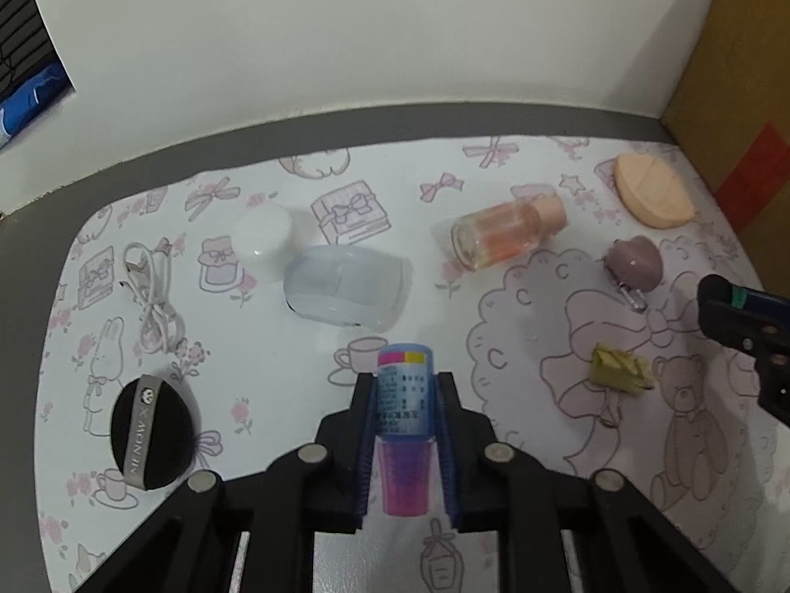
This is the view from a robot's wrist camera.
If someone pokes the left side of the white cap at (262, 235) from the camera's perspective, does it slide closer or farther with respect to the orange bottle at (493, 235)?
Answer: closer
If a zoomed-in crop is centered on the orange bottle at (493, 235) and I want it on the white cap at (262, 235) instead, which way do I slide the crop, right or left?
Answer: left
